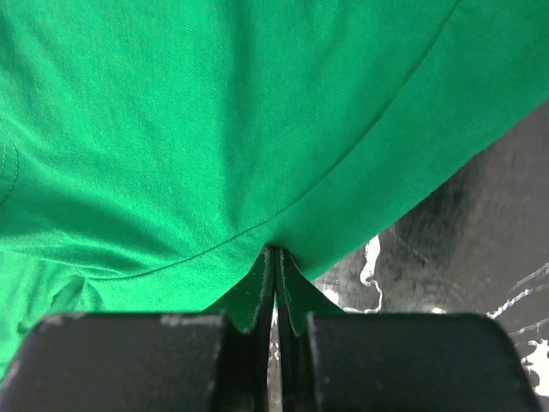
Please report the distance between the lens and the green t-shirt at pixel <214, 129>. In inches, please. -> Estimated at 4.9 in.
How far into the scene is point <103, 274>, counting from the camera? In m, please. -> The camera is 0.179 m from point <103, 274>.
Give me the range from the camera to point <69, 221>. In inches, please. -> Estimated at 6.5 in.
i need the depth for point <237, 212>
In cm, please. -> Roughly 14.1 cm.
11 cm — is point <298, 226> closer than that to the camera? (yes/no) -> No
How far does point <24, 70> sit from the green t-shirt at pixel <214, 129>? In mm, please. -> They're about 77 mm apart.
